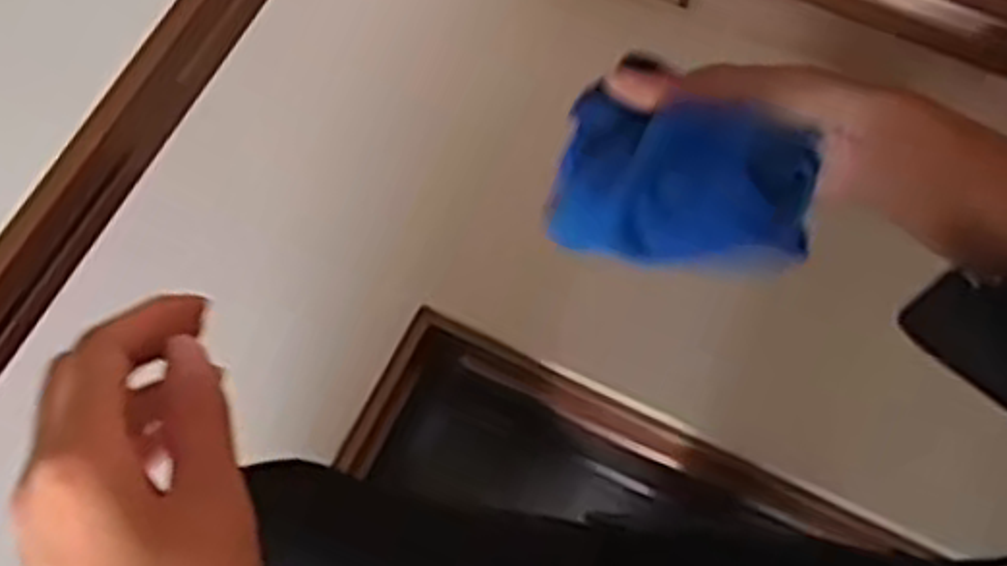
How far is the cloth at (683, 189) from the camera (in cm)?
55.8
